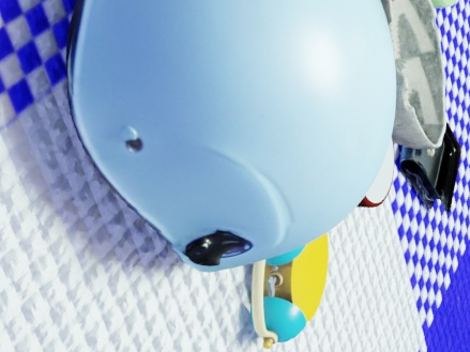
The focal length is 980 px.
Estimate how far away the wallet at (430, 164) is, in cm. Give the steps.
Endpoints: (447, 124), (447, 211)
Physical span ≈ 9.3 cm
Span in pixels = 211 - 124 = 87 px
Distance from the camera = focal length × physical span / span in pixels = 980 × 9.3 / 87 = 104.8 cm
